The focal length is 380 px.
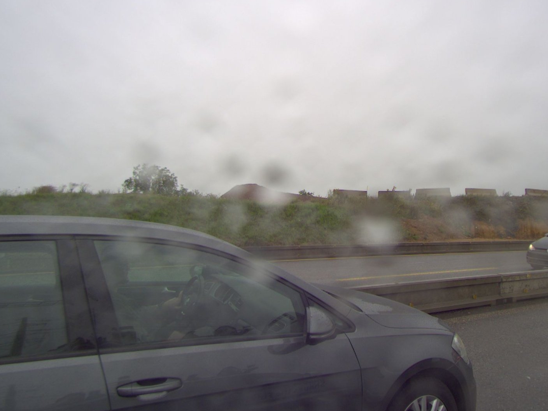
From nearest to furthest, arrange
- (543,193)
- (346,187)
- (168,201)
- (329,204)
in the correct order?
(168,201), (329,204), (346,187), (543,193)

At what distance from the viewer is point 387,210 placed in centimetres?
2663

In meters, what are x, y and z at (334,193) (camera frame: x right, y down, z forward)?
(4.52, -0.90, 28.38)

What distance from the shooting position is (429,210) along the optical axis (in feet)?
95.9

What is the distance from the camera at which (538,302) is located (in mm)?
7717

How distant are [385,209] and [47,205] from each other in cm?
2049

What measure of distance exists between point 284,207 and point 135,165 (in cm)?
4852

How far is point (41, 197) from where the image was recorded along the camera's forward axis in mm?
18375

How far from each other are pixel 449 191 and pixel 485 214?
4.14 meters

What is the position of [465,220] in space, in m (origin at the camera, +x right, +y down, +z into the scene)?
(16.48, 1.25, 32.27)

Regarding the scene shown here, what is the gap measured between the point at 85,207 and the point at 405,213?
2035cm

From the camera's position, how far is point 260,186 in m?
39.6

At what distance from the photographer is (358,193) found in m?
33.4

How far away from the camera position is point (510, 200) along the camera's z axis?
35243 mm

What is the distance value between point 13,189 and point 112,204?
4.45m

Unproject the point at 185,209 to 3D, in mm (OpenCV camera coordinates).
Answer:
(-4657, 221, 20464)

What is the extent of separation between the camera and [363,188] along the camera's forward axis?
112 feet

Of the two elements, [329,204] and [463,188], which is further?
[463,188]

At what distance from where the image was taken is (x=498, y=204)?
113ft

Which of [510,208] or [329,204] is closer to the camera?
[329,204]

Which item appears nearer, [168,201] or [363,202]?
[168,201]

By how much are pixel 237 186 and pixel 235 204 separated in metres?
16.7

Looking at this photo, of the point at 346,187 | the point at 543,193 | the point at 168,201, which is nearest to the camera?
the point at 168,201
